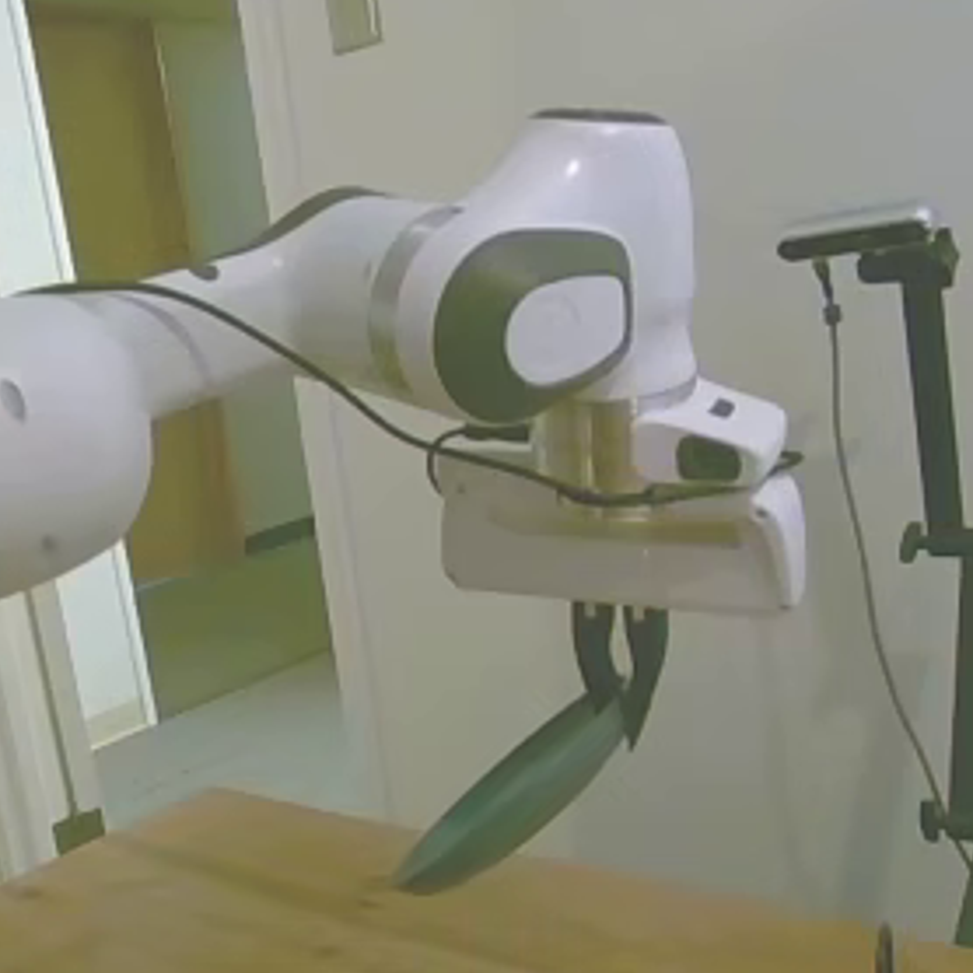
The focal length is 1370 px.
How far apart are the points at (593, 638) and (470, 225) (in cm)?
26.4
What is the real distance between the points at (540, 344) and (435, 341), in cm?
4.7
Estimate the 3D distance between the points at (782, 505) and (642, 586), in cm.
9.1
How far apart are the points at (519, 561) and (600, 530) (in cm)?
5.2
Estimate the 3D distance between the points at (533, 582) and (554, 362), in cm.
18.2
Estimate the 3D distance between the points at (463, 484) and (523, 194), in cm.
18.5
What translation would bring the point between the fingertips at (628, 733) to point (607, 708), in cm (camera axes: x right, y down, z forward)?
-1.4, -1.5, -1.5
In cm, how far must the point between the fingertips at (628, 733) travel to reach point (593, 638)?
7.0
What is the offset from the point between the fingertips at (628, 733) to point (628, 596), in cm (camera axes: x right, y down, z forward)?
-0.9, -7.8, -6.1
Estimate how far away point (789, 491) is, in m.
0.689
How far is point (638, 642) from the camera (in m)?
0.761
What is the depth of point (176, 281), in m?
0.620
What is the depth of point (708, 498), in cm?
68.6
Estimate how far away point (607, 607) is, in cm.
75.9
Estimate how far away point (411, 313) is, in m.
0.596
